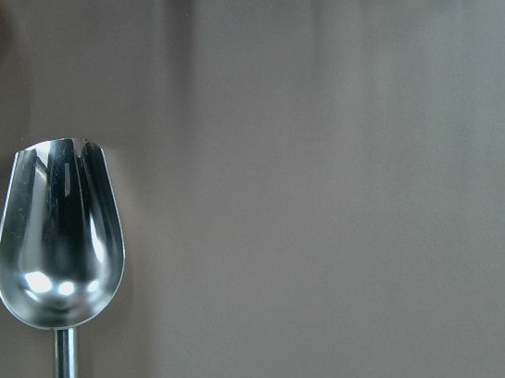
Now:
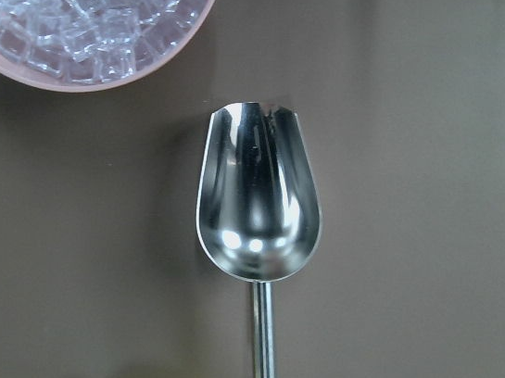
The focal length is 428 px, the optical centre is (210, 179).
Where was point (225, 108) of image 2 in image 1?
[35, 146]
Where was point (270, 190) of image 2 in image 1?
[80, 228]
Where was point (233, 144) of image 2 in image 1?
[42, 183]
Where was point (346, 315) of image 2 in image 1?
[178, 357]
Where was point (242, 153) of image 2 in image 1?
[50, 191]
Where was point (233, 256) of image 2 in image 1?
[39, 300]
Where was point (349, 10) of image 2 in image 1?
[164, 42]
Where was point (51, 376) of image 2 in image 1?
out of view
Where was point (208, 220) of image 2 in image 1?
[9, 263]
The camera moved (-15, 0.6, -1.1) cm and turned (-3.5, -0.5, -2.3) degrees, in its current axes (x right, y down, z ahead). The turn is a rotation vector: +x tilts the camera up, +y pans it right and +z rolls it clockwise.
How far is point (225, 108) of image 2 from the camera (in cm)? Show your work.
In image 1: (35, 146)
Lens distortion: small
Without the rotation = (35, 146) rotated by (3.5, 0.5, 2.3) degrees = (40, 113)
Disparity in x = 40 - 225 = -185 px
Pixels from centre = 40 - 210 = -170 px
Depth = (focal length * move right - pixels from centre * move ahead) / disparity = (428 * (-15) - (-170) * (-1.1)) / (-185) = (-6420 - 187) / (-185) = -6607 / (-185) = 35.7 cm
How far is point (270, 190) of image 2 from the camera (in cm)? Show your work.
In image 1: (80, 228)
Lens distortion: small
Without the rotation = (80, 228) rotated by (3.5, 0.5, 2.3) degrees = (83, 196)
Disparity in x = 83 - 270 = -187 px
Pixels from centre = 83 - 210 = -127 px
Depth = (focal length * move right - pixels from centre * move ahead) / disparity = (428 * (-15) - (-127) * (-1.1)) / (-187) = (-6420 - 139.7) / (-187) = -6559.7 / (-187) = 35.1 cm
